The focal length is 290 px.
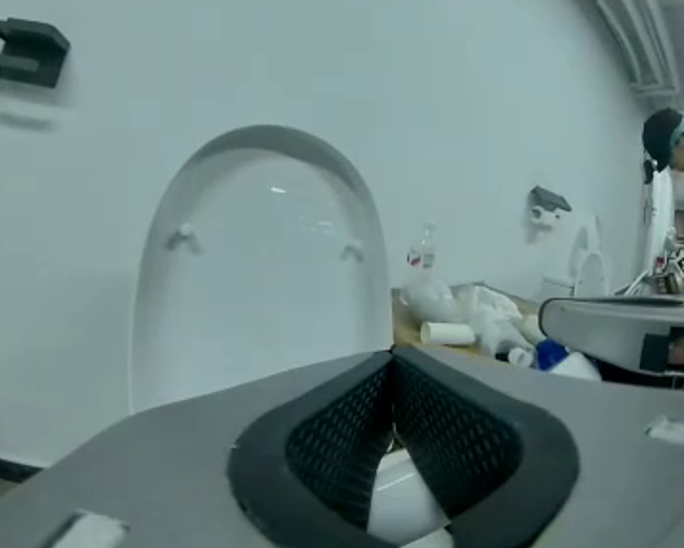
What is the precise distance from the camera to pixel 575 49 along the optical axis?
101.5cm

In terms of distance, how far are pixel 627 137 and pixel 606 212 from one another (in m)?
0.960

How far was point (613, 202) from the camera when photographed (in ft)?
5.391

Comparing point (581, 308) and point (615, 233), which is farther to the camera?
point (615, 233)

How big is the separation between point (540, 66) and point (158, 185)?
1.530 meters

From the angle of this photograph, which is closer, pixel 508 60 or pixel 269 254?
pixel 269 254

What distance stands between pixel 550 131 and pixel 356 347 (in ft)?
4.309

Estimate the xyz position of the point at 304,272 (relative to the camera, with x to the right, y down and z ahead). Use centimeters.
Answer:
(-5.6, -0.2, 44.4)

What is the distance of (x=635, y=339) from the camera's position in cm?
9.9

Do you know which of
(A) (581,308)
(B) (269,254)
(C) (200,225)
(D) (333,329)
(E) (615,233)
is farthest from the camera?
(E) (615,233)

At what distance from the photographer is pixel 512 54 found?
0.806 metres

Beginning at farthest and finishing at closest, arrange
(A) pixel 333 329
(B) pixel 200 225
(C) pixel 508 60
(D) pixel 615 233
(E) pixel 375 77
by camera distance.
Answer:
1. (D) pixel 615 233
2. (C) pixel 508 60
3. (E) pixel 375 77
4. (A) pixel 333 329
5. (B) pixel 200 225

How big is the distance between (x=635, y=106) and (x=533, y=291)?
2682mm

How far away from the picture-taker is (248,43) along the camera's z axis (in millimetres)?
486

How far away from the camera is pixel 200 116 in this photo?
0.506 m

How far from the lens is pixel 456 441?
7.6cm

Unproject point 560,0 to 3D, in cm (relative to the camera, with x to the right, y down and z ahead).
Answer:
(122.7, -147.0, 87.2)

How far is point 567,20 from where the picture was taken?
0.935 metres

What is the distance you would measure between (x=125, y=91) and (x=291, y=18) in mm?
395

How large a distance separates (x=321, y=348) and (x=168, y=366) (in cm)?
21.9

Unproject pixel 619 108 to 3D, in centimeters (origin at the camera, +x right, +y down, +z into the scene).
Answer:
(228.3, -121.3, 147.0)

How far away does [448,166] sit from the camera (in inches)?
31.45

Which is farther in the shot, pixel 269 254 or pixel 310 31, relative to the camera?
pixel 310 31
